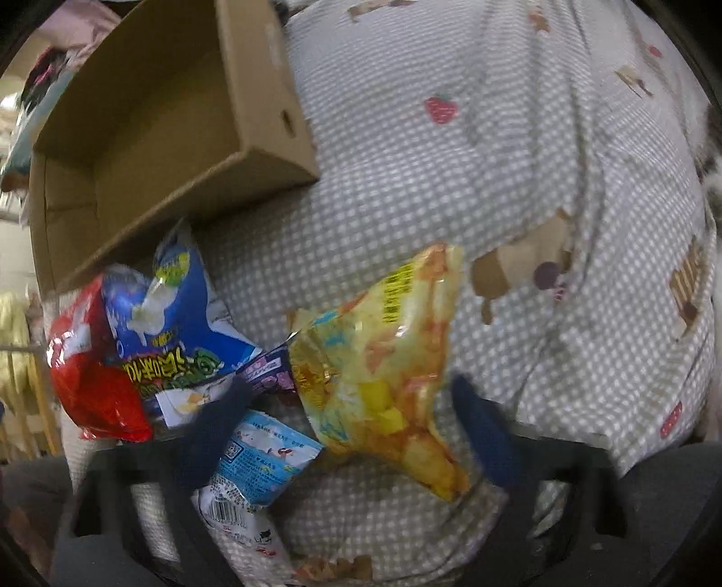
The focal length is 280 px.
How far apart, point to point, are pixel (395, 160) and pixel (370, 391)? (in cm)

13.2

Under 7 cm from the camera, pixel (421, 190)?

No

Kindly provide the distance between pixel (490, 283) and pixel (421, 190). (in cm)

6.2

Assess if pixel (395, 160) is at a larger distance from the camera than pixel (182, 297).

Yes

